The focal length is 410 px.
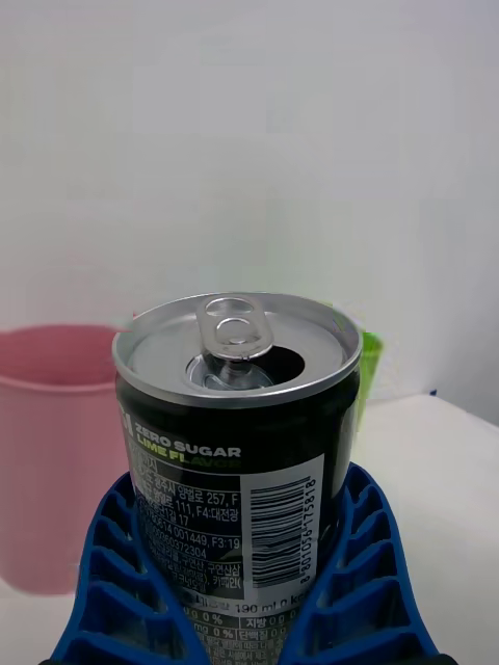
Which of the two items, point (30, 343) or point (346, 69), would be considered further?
point (346, 69)

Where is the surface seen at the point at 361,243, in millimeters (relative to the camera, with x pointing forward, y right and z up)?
(687, 191, 153)

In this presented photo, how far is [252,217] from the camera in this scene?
0.553 meters

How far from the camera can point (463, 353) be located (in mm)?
1021

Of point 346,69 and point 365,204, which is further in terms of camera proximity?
point 365,204

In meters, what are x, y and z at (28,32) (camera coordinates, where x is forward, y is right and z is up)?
(0.367, -0.199, 0.274)

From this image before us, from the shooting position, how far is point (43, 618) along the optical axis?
370 mm

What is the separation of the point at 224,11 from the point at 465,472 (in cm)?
76.8

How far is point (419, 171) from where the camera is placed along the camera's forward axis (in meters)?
0.705

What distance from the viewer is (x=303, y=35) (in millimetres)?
506

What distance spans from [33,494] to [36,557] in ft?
0.233

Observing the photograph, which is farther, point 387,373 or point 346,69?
point 387,373

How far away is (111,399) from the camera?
34.1 cm

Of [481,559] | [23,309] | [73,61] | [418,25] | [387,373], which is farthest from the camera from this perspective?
[387,373]

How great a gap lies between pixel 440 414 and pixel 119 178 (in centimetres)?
82.9

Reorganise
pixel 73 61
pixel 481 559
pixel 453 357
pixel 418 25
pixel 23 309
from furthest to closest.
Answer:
pixel 453 357, pixel 418 25, pixel 481 559, pixel 23 309, pixel 73 61

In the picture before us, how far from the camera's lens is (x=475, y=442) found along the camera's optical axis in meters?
0.823

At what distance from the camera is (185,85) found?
451 mm

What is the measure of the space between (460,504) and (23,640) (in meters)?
0.584

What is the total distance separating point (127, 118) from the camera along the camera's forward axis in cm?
43.1

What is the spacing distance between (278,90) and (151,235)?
0.246 m

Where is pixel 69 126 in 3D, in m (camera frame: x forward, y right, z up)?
(0.405, -0.179, 0.209)

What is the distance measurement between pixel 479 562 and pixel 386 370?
16.26 inches
